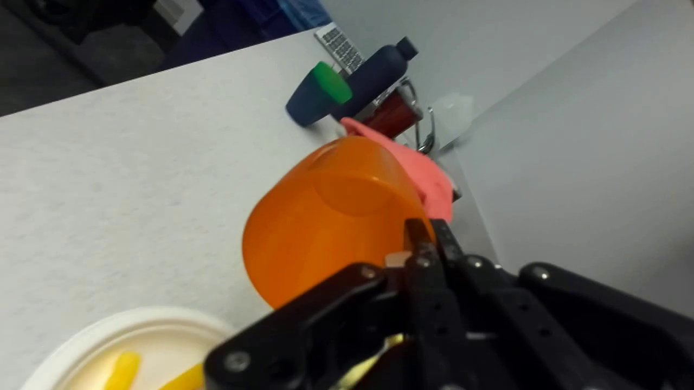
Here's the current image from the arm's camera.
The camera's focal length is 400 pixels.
From this vantage point, how far off is pixel (668, 74)?
(A) 0.391 m (B) 0.616 m (C) 0.249 m (D) 0.969 m
D
Ranking pixel (231, 137) and pixel (274, 358) by distance from the camera, which comes out farther?
(A) pixel (231, 137) (B) pixel (274, 358)
A
From the camera, how far is pixel (250, 291)?
(A) 0.186 m (B) 0.658 m (C) 0.350 m
C
what depth is pixel (601, 74) at
(A) 2.086 m (B) 1.151 m
B
